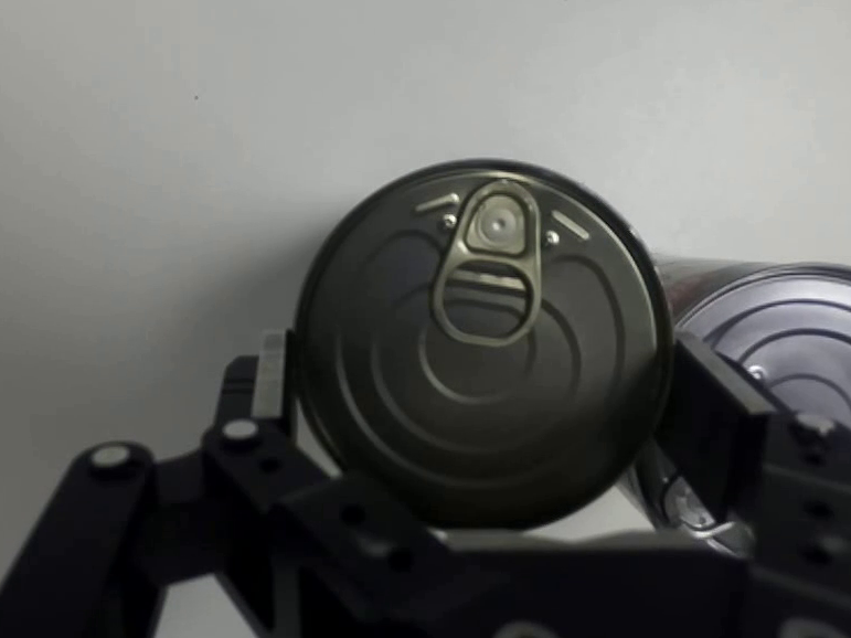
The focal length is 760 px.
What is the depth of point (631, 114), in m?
0.26
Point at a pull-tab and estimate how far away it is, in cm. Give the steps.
Location: (493, 247)
Edges: (486, 184), (486, 346)
Span in the image = 346 − 184 = 162 px
Physical span ≈ 3.1 cm
Distance = focal length × physical span / span in the image = 760 × 3.1 / 162 = 14.5 cm
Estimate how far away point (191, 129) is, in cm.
26.9
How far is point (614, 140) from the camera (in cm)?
26.0
